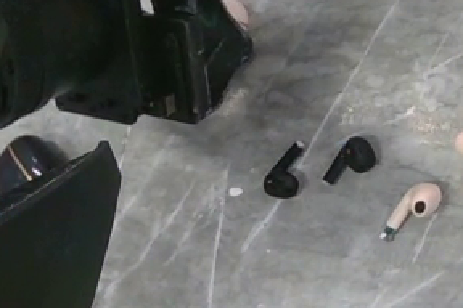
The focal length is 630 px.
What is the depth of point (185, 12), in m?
0.273
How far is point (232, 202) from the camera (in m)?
0.349
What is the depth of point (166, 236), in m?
0.361
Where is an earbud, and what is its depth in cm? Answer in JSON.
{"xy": [423, 198], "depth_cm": 29.7}
